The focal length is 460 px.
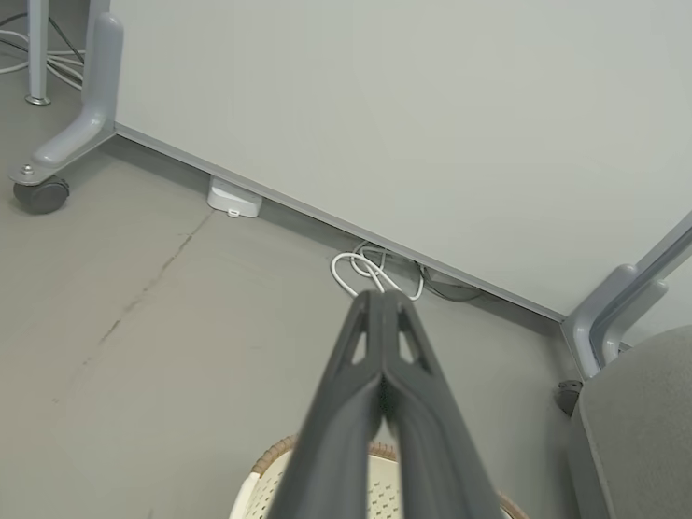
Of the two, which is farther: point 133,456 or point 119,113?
point 119,113

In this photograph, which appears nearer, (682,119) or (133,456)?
(133,456)

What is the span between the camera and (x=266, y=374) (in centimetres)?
62.9

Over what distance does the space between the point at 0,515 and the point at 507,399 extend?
2.244ft

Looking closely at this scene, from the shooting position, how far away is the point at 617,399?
0.571 m

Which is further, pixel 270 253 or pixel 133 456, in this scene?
pixel 270 253

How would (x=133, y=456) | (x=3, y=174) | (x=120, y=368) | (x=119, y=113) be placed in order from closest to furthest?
(x=133, y=456), (x=120, y=368), (x=3, y=174), (x=119, y=113)

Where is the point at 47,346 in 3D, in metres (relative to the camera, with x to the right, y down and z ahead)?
(-0.340, 0.100, 0.548)

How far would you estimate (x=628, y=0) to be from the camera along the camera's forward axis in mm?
562

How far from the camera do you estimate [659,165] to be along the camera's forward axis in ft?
2.227

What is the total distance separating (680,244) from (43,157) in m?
1.029

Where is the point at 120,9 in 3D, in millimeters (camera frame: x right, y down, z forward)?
(-320, -358, 686)

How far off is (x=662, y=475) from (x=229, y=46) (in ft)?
2.604

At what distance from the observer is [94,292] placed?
0.626 m

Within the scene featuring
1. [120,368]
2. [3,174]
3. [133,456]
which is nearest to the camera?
[133,456]

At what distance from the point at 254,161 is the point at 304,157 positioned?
8.8 centimetres

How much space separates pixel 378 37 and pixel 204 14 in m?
0.248

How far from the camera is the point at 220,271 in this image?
738mm

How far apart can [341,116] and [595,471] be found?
0.628 metres

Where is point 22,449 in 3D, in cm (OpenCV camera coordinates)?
(-31.4, 18.6, 46.2)

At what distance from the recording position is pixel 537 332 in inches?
37.09

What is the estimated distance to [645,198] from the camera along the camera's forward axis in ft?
2.342

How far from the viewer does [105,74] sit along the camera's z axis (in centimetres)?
73.2
